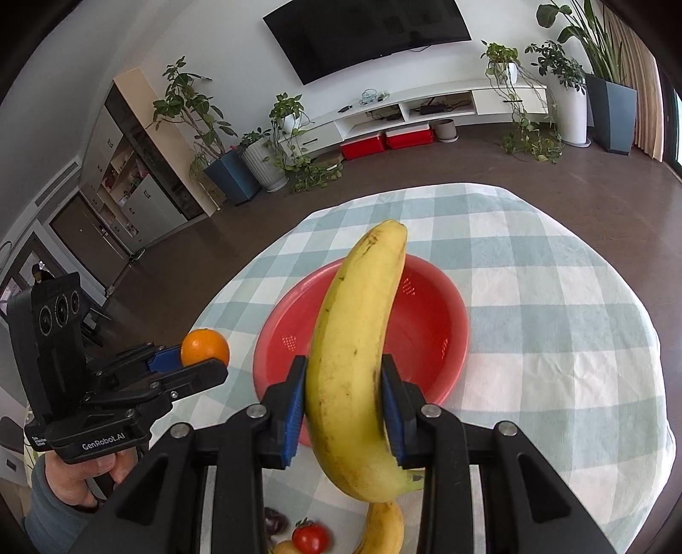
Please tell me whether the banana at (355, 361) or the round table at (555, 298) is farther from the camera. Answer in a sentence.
The round table is more distant.
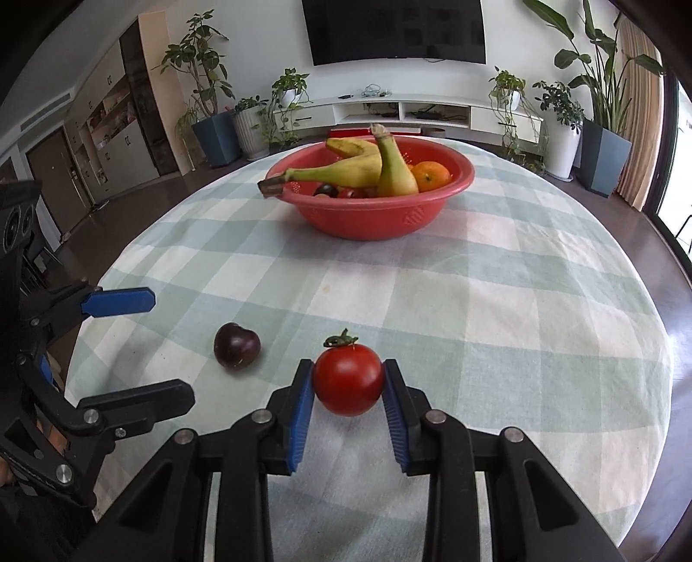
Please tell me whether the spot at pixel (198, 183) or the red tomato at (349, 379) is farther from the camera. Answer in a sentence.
The spot at pixel (198, 183) is more distant.
